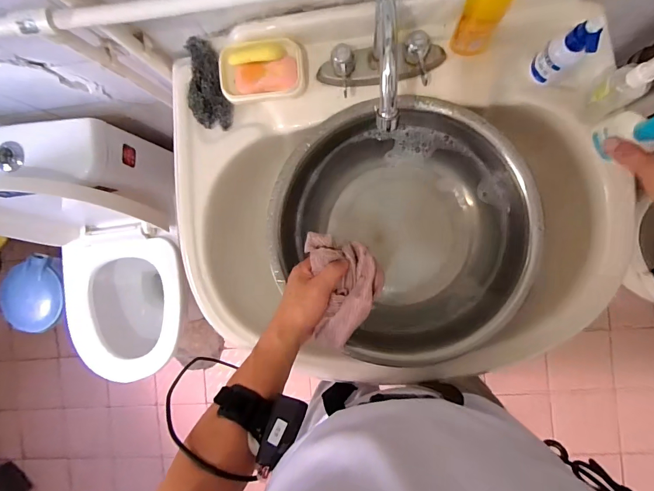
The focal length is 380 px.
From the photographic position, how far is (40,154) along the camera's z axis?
2.550 ft

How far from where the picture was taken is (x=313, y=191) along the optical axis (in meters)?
0.638

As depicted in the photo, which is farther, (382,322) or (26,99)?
(26,99)

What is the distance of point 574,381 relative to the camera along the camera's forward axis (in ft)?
4.422

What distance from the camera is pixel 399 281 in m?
0.663

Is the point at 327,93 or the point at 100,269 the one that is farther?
the point at 100,269

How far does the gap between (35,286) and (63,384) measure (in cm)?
53.2

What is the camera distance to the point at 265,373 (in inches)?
17.16

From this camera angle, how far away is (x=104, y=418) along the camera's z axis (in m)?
1.511

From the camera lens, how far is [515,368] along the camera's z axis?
52.96 inches

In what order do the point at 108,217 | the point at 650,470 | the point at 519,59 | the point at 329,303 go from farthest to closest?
1. the point at 650,470
2. the point at 108,217
3. the point at 519,59
4. the point at 329,303

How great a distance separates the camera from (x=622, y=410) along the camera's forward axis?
1304 millimetres

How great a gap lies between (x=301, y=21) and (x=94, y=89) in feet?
1.471

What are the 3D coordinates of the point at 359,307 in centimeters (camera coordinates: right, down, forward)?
(3.9, 7.3, 45.7)

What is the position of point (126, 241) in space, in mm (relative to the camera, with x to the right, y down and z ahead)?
(-547, -10, 1046)

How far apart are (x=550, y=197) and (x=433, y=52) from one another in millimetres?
290

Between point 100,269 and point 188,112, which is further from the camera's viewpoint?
point 100,269

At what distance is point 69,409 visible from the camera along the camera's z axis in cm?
152.6

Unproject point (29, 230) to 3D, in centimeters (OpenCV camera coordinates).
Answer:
(-73.8, -3.8, 95.1)

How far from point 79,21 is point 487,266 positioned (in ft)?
2.096

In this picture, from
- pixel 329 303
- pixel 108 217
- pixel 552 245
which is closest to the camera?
pixel 329 303

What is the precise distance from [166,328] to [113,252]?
0.255 meters

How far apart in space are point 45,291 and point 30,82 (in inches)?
32.45
